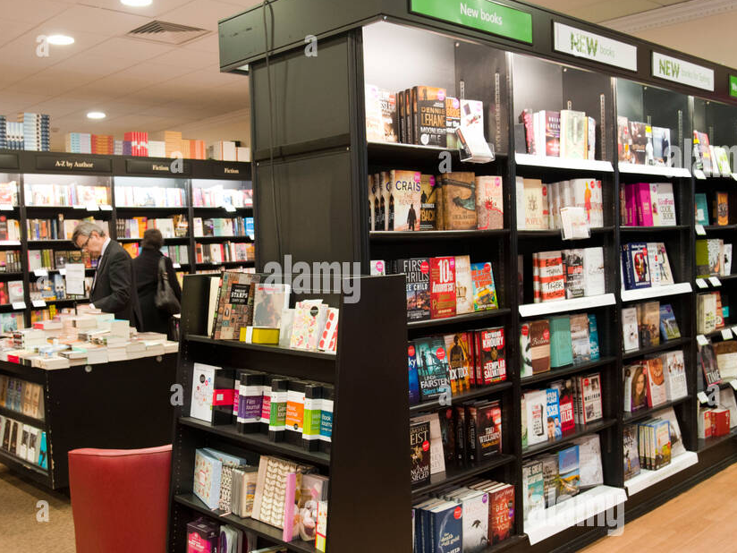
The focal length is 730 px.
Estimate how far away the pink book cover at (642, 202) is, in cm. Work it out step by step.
Endpoints: (641, 182), (645, 226)
Real size ~ 28.8 cm
Size in the image = sqrt((645 - 641)**2 + (226 - 182)**2) = 44 px
Depth = focal length * real size / size in the image = 730 * 28.8 / 44 = 477.8 cm
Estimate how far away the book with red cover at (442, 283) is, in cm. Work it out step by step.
Endpoints: (442, 256), (443, 318)
Real size ~ 28.7 cm
Size in the image = sqrt((443 - 442)**2 + (318 - 256)**2) = 62 px
Depth = focal length * real size / size in the image = 730 * 28.7 / 62 = 337.9 cm
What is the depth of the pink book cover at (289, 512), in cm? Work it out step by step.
Endpoints: (291, 472), (288, 542)
Real size ~ 26.2 cm
Size in the image = sqrt((291 - 288)**2 + (542 - 472)**2) = 70 px
Depth = focal length * real size / size in the image = 730 * 26.2 / 70 = 273.2 cm
